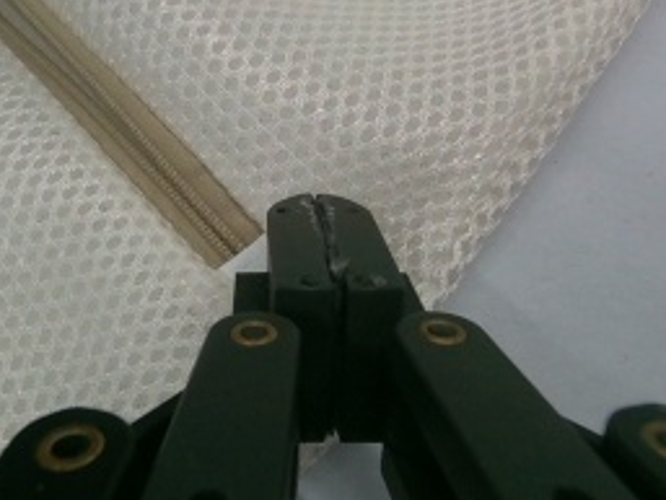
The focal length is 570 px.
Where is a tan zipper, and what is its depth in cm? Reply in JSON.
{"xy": [177, 182], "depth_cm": 10.3}
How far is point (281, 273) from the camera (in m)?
0.076
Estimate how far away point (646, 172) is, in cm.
11.4
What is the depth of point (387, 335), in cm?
7.3
